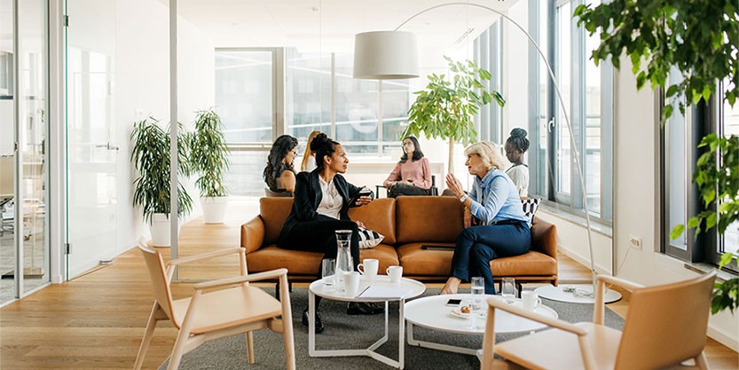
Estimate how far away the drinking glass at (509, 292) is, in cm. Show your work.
Endpoints: (508, 277), (509, 303)
Physical span ≈ 13.5 cm
Span in pixels = √((509 - 508)² + (303 - 277)²) = 26 px
Focal length ≈ 670 px
Depth = focal length × physical span / span in pixels = 670 × 13.5 / 26 = 347.9 cm
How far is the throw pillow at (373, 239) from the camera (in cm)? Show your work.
Endpoints: (359, 238), (384, 238)
Physical span ≈ 17.8 cm
Span in pixels = 384 - 359 = 25 px
Depth = focal length × physical span / span in pixels = 670 × 17.8 / 25 = 477.0 cm
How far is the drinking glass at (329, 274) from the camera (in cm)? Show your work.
Endpoints: (329, 258), (328, 286)
Physical span ≈ 15.2 cm
Span in pixels = √((329 - 328)² + (286 - 258)²) = 28 px
Depth = focal length × physical span / span in pixels = 670 × 15.2 / 28 = 363.7 cm
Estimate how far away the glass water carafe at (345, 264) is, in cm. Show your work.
Endpoints: (345, 229), (344, 291)
Physical span ≈ 33.6 cm
Span in pixels = √((345 - 344)² + (291 - 229)²) = 62 px
Depth = focal length × physical span / span in pixels = 670 × 33.6 / 62 = 363.1 cm
